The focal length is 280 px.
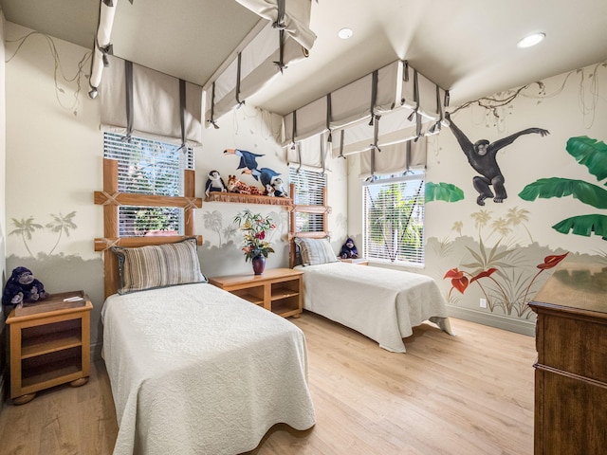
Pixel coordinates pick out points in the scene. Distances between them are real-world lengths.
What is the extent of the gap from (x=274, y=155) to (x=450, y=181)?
2.37 m

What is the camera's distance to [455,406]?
187 cm

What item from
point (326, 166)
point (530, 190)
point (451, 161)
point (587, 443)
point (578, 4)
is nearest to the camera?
point (587, 443)

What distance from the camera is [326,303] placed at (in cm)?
334

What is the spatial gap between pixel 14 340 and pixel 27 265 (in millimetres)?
694

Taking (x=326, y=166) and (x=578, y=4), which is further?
(x=326, y=166)

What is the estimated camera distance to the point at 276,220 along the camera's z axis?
385 centimetres

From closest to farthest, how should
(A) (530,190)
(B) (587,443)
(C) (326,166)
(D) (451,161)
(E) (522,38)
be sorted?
1. (B) (587,443)
2. (E) (522,38)
3. (A) (530,190)
4. (D) (451,161)
5. (C) (326,166)

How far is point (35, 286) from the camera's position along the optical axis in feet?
6.85

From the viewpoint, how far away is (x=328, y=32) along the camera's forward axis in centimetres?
214

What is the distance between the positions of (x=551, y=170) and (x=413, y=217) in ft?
5.26

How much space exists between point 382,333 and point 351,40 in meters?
2.61

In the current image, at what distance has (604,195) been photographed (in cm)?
261

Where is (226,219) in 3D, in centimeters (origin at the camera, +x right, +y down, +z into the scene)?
(-93, -10, 332)

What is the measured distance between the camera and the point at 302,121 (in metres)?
3.45

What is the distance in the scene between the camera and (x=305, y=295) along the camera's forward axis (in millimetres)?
3629

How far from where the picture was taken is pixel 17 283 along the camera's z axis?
2006 mm

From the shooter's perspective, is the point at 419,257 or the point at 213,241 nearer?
the point at 213,241

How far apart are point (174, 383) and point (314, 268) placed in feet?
8.56

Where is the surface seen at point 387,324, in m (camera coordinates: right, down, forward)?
(0.81, 0.94, 2.68)

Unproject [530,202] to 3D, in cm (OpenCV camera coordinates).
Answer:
(249, -28, 303)

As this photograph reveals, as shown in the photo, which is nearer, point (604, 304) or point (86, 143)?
point (604, 304)

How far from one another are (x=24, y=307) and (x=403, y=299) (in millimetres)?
3065
